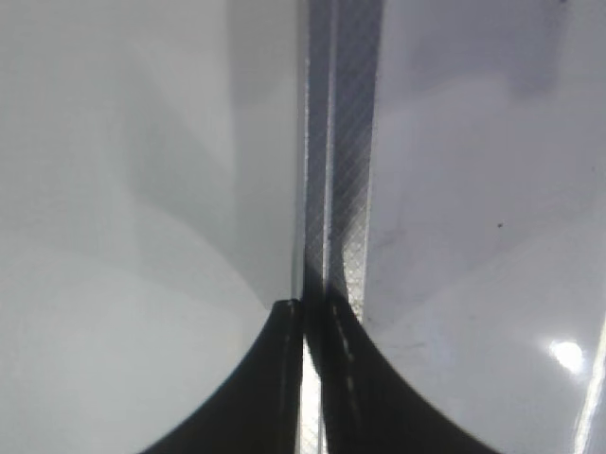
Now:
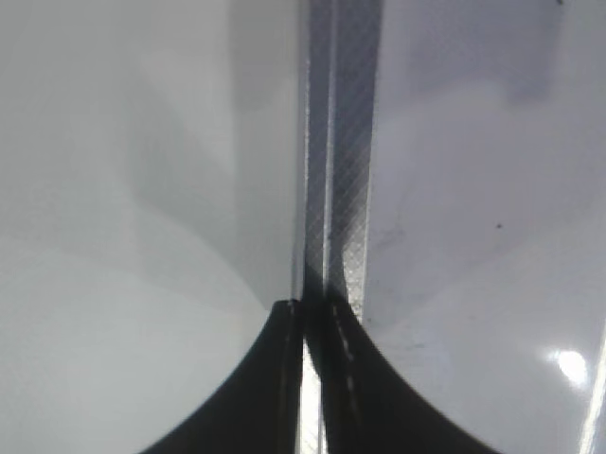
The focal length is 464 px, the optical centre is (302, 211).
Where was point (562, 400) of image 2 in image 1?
[562, 399]
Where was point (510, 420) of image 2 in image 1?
[510, 419]
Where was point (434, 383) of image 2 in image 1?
[433, 382]
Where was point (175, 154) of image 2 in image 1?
[173, 152]
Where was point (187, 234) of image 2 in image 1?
[185, 233]
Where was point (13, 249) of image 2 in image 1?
[10, 247]
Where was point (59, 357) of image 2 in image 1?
[57, 356]
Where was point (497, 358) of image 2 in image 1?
[497, 358]
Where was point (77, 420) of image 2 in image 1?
[76, 418]
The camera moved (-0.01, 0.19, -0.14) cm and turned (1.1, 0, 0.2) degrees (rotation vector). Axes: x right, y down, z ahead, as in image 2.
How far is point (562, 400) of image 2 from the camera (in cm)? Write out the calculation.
Same point in image 1: (562, 399)
Lens distortion: small
Without the rotation = (562, 399) rotated by (-1.1, 0, -0.2) degrees = (565, 409)
Disparity in y = 409 − 400 = 9 px, too small to triangulate
Depth ≈ 14.1 cm
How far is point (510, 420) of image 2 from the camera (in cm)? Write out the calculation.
Same point in image 1: (510, 419)
Lens distortion: small
Without the rotation = (510, 419) rotated by (-1.1, 0, -0.2) degrees = (513, 429)
Disparity in y = 429 − 420 = 9 px, too small to triangulate
Depth ≈ 14.1 cm
